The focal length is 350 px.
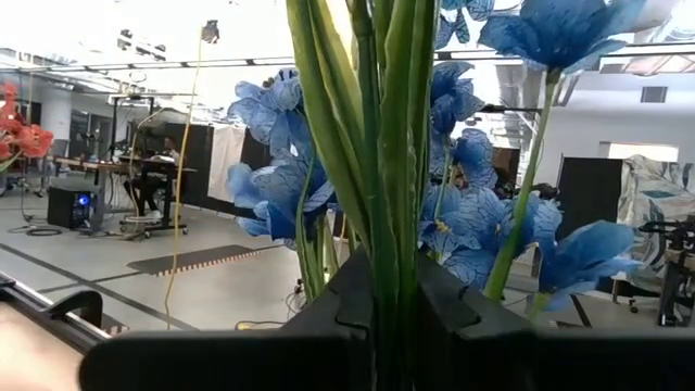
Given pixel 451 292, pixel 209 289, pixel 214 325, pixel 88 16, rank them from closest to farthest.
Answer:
1. pixel 451 292
2. pixel 214 325
3. pixel 209 289
4. pixel 88 16

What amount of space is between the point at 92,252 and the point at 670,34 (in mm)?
6236

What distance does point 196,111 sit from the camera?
4.598 m

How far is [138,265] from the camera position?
325.4cm

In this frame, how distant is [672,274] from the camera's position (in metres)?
2.722

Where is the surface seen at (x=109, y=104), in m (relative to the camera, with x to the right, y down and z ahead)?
(-3.096, -1.172, 4.387)

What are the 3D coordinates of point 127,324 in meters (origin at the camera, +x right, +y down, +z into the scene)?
(-1.439, 0.810, 2.206)

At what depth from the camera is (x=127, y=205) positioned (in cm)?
445.3

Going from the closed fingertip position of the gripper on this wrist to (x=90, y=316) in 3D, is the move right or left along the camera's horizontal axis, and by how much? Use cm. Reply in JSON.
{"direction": "left", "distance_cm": 42.3}

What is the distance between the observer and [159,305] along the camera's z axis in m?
2.518

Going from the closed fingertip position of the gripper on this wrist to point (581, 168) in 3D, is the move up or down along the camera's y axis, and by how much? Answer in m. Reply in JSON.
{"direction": "up", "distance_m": 0.381}

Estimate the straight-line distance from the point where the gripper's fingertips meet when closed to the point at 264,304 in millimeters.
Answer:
2892

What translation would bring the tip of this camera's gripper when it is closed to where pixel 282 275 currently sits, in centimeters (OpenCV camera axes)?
(-72.9, 78.2, 347.0)

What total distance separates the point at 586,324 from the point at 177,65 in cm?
543.3

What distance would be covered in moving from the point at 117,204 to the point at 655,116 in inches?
272.23

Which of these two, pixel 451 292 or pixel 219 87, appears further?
pixel 219 87

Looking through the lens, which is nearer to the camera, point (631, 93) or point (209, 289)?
point (209, 289)

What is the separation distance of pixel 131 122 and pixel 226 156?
1.221 metres

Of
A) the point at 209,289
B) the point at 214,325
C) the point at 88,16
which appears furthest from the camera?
the point at 88,16

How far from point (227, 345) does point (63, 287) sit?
341.6 centimetres

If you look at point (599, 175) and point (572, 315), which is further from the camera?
point (599, 175)

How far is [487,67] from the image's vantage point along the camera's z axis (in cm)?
366.2

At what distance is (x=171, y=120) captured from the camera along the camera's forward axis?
4450 mm

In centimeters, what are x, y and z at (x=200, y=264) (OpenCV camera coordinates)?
(-153.9, 67.7, 350.7)

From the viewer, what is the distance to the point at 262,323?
2456mm

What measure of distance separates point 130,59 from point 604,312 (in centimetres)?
622.3

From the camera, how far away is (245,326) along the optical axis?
2387mm
